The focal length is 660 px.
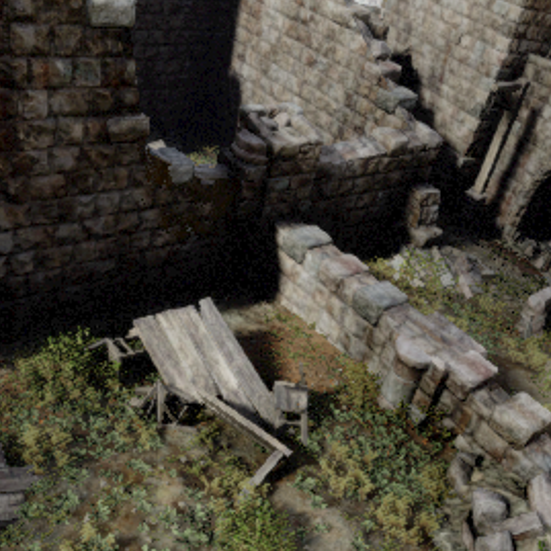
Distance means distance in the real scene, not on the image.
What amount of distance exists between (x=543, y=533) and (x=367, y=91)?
40.8 ft

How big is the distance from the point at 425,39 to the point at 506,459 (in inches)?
626

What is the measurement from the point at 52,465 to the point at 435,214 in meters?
12.0

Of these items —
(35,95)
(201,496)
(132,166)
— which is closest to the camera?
(201,496)

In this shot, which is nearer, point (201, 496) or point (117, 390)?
point (201, 496)

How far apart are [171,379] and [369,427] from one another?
3.55 m

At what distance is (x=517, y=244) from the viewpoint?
70.7 ft

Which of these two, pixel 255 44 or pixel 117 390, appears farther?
pixel 255 44

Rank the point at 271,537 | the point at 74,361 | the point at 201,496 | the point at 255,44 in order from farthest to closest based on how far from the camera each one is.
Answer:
the point at 255,44 > the point at 74,361 > the point at 201,496 > the point at 271,537

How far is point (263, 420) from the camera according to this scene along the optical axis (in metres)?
10.9

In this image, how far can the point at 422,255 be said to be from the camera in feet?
56.7

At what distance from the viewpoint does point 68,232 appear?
11.8 metres

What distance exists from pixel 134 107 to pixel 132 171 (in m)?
1.18

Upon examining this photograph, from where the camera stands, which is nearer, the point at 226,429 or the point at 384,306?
the point at 226,429

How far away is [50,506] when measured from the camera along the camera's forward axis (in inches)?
350

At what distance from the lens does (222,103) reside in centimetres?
2316

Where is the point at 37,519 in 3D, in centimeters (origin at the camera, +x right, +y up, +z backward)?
(-315, -325, -870)

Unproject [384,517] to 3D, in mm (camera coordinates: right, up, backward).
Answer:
(1610, -3574, -9478)

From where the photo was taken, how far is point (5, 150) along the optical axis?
1032 cm

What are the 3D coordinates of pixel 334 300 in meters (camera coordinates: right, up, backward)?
(1.22, -0.51, -13.19)

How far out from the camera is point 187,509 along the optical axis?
9.23 meters

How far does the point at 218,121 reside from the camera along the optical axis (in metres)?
23.6

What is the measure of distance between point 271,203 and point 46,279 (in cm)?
484
